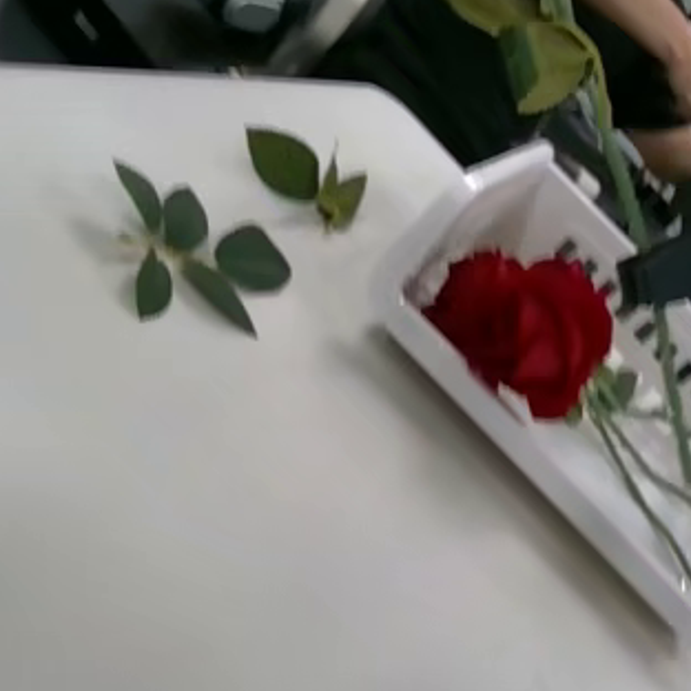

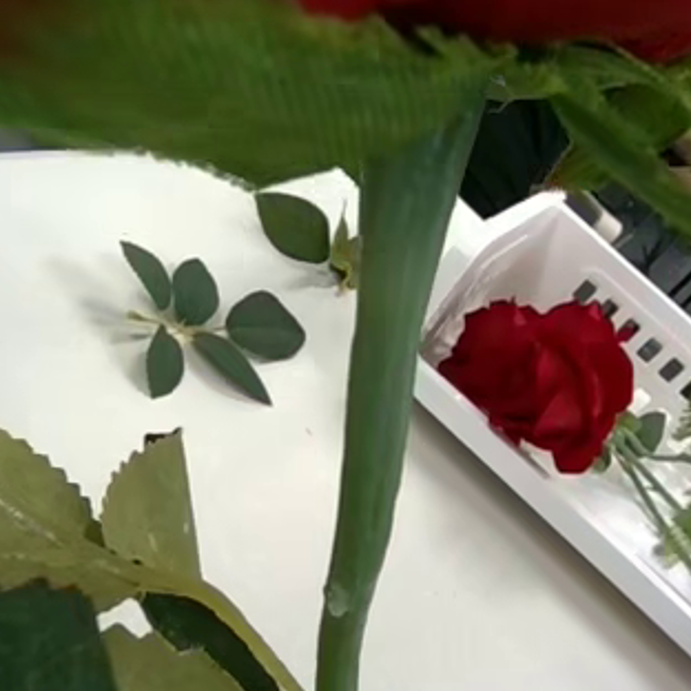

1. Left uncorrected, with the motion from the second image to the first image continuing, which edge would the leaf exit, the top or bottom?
top
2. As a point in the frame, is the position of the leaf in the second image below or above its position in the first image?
below
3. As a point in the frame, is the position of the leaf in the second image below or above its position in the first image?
below
